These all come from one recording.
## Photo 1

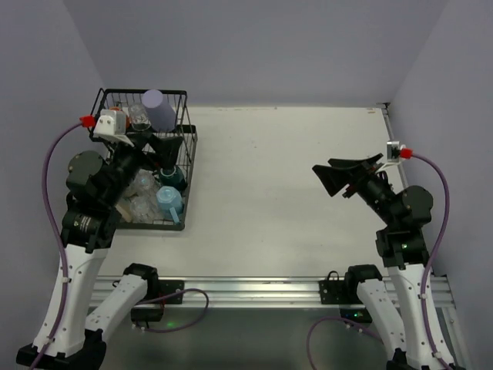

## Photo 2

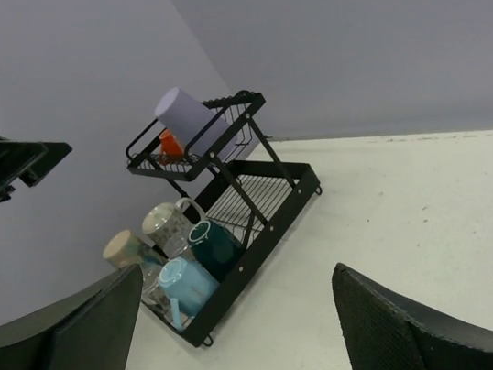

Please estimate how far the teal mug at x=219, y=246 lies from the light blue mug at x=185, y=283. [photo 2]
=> Roughly 84 mm.
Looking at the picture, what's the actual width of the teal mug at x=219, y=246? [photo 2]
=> Roughly 97 mm.
